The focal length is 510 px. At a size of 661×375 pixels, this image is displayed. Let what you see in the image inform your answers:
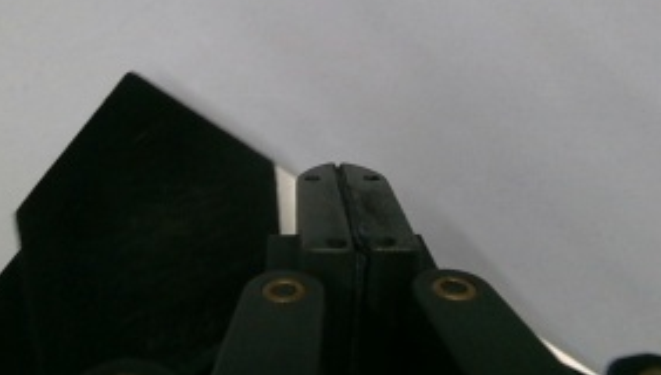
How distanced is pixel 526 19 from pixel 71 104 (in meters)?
0.14

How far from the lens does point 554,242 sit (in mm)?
137

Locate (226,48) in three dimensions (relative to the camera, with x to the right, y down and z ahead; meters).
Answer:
(-0.032, -0.042, 0.150)

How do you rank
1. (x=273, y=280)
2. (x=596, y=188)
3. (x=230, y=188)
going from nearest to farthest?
(x=273, y=280), (x=230, y=188), (x=596, y=188)

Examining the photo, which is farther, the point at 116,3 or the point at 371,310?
the point at 116,3

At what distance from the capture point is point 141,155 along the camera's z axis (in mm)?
123

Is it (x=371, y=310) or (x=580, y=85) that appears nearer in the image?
(x=371, y=310)

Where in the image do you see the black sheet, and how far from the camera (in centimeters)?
(139,214), 11.4 centimeters

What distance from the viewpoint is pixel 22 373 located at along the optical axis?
104 millimetres

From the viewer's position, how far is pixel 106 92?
14.6 cm

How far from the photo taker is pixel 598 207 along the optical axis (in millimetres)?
140

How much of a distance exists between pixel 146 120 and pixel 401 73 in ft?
0.24

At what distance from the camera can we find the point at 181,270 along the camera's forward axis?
10.6 centimetres

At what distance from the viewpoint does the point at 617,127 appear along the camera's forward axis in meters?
0.15

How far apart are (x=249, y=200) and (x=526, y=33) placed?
3.83 inches

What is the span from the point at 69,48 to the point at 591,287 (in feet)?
0.53

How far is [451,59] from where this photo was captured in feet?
0.49

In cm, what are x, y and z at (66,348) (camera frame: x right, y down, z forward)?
(-5.4, 3.3, 10.2)
